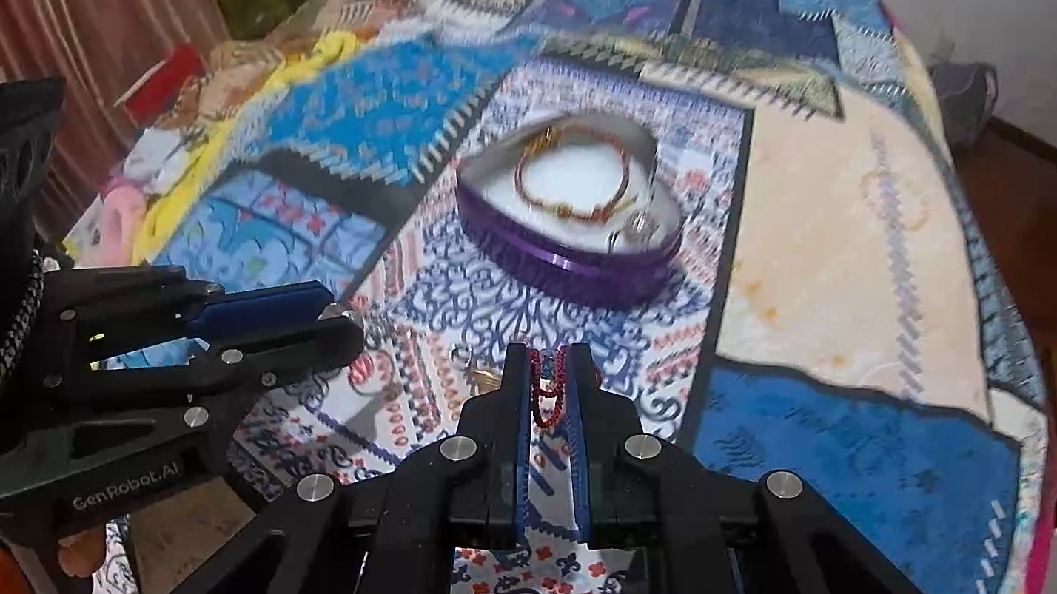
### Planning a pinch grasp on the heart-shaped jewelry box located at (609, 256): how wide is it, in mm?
87 mm

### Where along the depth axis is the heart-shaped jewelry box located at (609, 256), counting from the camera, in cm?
17.1 cm

